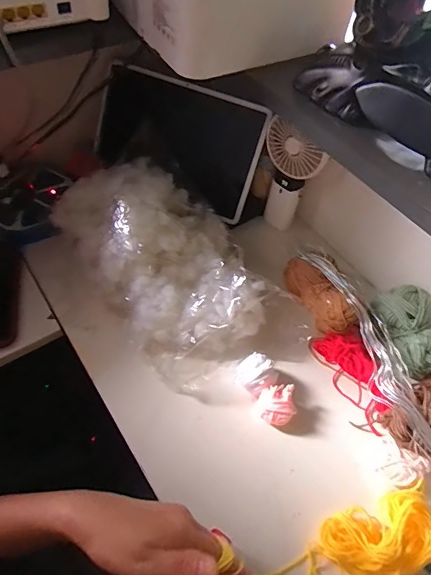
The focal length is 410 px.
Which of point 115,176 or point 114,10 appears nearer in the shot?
point 114,10

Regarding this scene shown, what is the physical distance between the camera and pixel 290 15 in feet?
1.226

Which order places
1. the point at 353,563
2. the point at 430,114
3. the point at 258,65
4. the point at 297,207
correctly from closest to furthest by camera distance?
the point at 430,114 < the point at 353,563 < the point at 258,65 < the point at 297,207

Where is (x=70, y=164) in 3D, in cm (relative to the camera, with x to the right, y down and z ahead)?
(-23.4, -19.8, 66.1)

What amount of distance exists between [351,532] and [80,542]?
9.41 inches

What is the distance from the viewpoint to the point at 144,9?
39.5 cm

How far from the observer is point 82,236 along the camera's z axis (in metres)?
0.494

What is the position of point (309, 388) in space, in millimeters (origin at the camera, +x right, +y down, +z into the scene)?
(111, 119, 483)

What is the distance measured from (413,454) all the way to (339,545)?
0.121 m

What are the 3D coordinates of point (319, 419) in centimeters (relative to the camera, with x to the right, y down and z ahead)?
(11.8, 14.9, 46.3)

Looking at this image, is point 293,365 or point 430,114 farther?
point 293,365

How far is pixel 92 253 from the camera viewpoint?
479 millimetres

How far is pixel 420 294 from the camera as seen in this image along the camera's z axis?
1.604ft

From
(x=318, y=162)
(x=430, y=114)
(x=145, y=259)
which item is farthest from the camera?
(x=318, y=162)

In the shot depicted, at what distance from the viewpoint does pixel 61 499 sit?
334 millimetres

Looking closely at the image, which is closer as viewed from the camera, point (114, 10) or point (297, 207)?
point (114, 10)

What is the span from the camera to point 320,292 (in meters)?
0.507

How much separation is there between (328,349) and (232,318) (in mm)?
126

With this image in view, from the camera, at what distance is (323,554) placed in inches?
14.85

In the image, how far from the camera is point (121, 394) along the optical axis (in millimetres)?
451

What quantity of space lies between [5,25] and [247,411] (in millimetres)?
454

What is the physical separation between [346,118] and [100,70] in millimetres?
290

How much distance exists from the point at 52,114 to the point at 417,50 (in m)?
0.394
